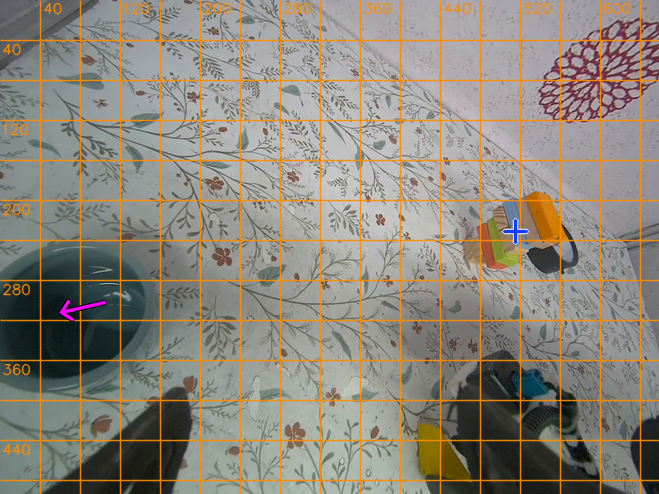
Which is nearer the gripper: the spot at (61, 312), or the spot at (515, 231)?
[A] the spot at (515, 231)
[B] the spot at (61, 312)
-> [B]
